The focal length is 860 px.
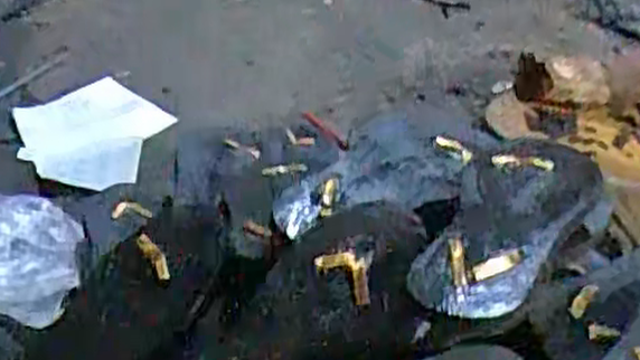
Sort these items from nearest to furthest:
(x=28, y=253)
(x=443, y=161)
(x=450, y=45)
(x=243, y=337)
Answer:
(x=243, y=337)
(x=443, y=161)
(x=28, y=253)
(x=450, y=45)

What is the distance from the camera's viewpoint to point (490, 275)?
499 mm

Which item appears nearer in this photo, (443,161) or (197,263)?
(197,263)

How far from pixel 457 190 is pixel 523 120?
1.286ft

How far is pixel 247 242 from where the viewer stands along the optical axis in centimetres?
57.5

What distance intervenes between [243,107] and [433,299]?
608 mm

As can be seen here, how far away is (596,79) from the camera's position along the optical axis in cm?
96.9

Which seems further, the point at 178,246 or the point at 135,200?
the point at 135,200

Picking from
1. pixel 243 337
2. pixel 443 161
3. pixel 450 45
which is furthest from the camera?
pixel 450 45

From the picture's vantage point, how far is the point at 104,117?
3.231ft

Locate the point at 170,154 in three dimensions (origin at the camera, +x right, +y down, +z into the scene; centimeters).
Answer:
(-15.5, -2.6, 89.1)

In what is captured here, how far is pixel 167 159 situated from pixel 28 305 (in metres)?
0.243

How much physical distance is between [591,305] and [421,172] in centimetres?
15.6

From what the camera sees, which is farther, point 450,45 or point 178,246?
point 450,45

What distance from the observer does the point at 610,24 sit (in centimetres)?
138.0

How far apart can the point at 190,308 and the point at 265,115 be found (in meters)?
0.578

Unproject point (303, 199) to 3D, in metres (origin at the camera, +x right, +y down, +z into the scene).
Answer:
(-0.011, 0.013, 0.573)

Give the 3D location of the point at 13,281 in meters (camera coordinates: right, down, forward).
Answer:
(-0.255, 0.085, 0.712)

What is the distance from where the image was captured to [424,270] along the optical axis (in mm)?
513

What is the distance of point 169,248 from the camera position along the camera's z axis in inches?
23.62

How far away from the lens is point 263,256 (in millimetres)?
569

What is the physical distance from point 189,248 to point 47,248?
209 mm

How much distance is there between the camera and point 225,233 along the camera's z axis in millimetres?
593
